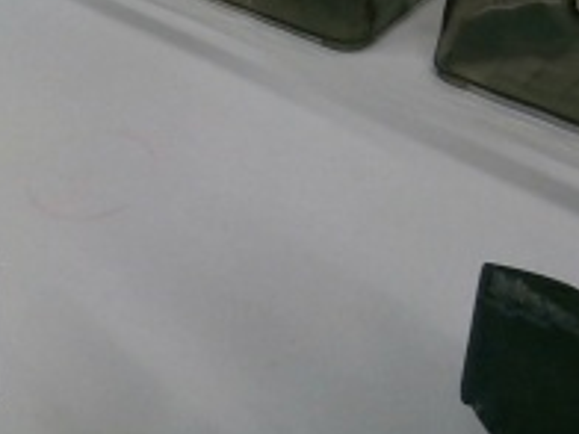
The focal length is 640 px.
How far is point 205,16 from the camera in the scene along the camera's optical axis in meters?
0.241

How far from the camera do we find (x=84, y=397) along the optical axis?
13.7 cm

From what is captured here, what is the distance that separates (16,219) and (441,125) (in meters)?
0.126

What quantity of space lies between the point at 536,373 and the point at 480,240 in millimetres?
84

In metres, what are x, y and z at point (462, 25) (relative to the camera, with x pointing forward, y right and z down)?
(0.207, 0.050, -0.057)

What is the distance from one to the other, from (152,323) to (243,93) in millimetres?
90

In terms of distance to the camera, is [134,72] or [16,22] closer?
[134,72]

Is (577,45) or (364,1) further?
(364,1)

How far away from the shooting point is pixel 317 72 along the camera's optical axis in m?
0.217

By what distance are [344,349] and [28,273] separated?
82mm

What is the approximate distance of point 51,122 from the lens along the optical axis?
201 mm

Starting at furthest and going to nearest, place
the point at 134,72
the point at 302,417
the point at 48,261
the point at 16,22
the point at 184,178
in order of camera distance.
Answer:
the point at 16,22 > the point at 134,72 > the point at 184,178 > the point at 48,261 > the point at 302,417

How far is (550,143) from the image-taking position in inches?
7.63

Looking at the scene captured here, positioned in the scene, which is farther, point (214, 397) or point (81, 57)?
point (81, 57)

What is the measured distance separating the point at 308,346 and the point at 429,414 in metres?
0.028

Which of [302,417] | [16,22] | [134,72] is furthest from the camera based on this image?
[16,22]

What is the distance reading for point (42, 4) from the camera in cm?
25.1

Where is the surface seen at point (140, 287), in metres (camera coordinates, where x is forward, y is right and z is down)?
(0.158, -0.038, 0.018)

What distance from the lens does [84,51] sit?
0.746 feet

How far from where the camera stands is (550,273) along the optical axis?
0.165 m

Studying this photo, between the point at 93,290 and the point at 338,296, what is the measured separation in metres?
0.061

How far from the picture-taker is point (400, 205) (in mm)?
177

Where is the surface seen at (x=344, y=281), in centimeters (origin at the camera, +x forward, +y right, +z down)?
(16.0, 1.2, 1.6)
